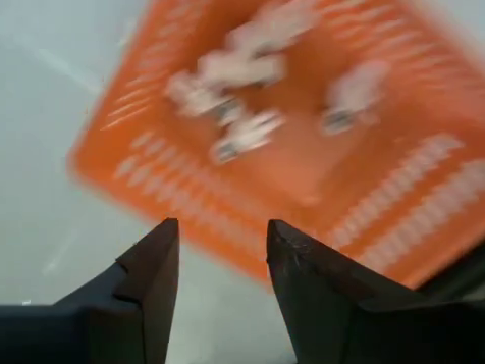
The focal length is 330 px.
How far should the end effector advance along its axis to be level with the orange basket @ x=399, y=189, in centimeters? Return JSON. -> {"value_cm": 6.0}
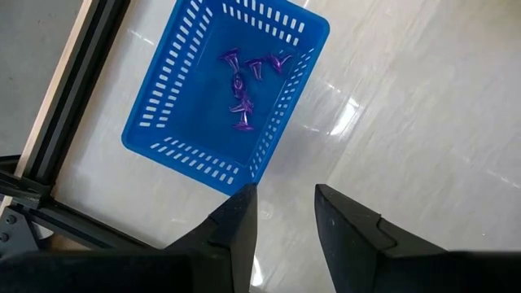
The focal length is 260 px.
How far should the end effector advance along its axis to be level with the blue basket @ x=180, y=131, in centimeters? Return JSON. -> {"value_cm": 14.8}
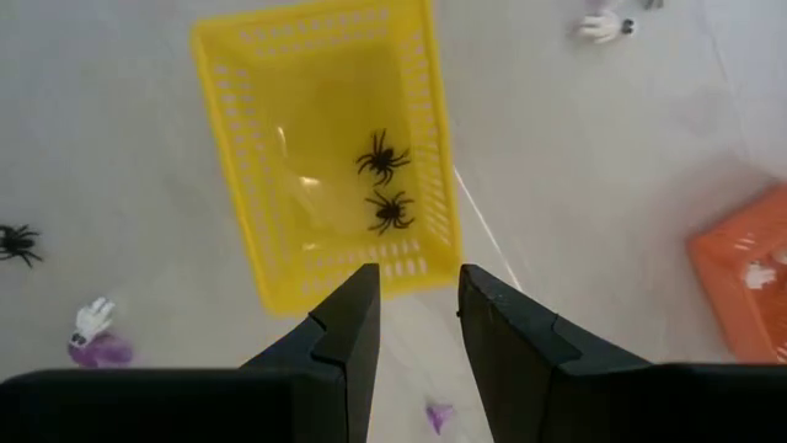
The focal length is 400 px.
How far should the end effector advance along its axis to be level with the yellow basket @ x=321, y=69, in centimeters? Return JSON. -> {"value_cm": 15.8}
